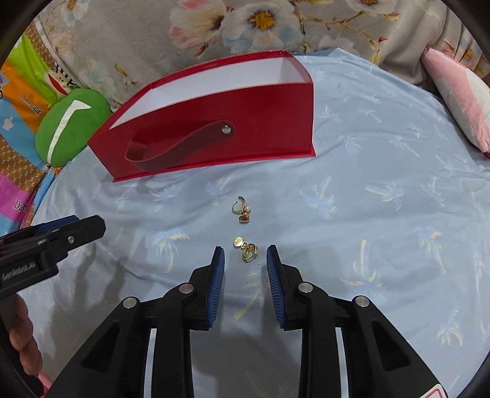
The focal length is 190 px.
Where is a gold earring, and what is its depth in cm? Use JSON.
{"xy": [249, 249], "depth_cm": 15.9}
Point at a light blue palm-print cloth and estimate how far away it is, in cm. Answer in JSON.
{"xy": [385, 217], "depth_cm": 14.9}
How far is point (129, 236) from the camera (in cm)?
19.5
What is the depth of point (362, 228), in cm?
14.9
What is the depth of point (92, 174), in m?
0.328
